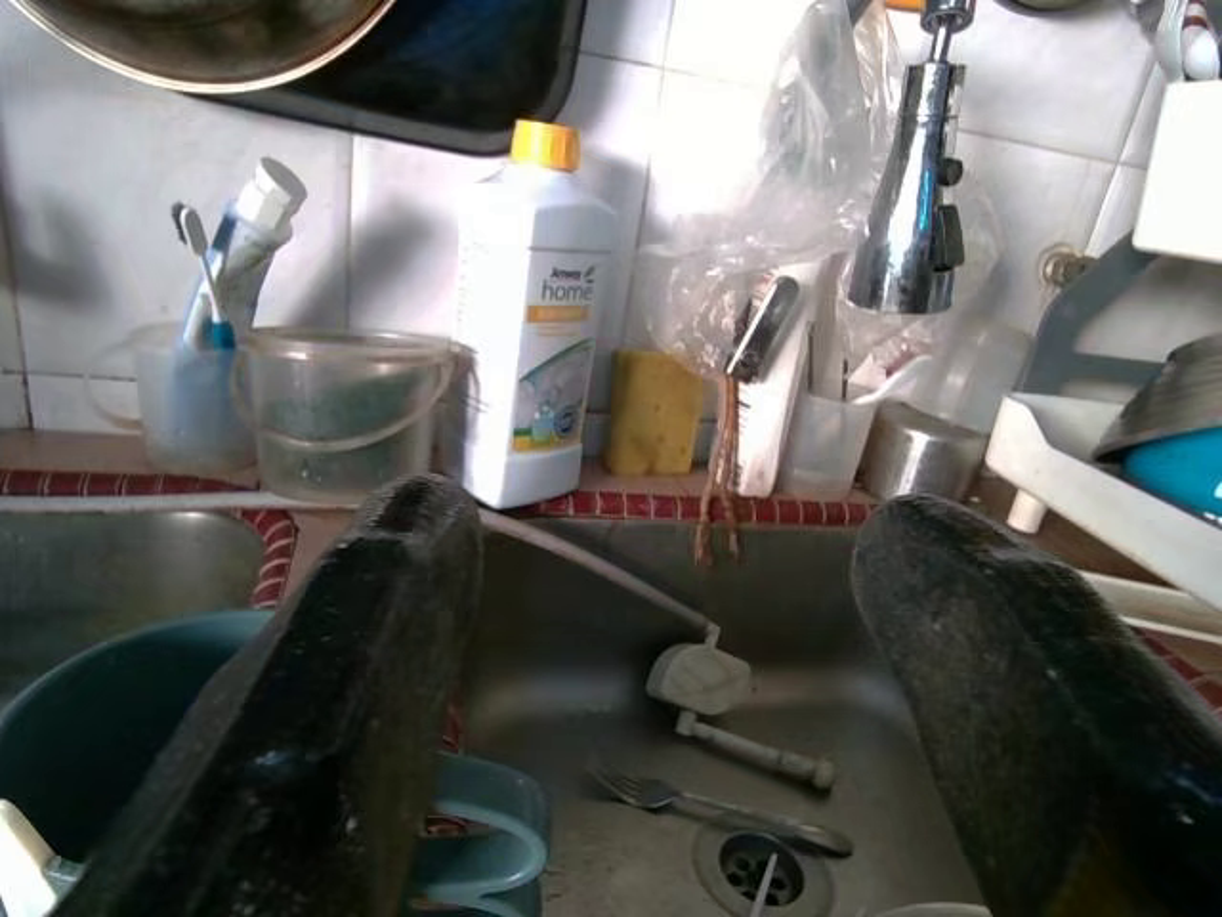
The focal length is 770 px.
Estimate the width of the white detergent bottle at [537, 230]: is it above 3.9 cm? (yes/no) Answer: yes
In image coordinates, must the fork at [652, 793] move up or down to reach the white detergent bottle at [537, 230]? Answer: up
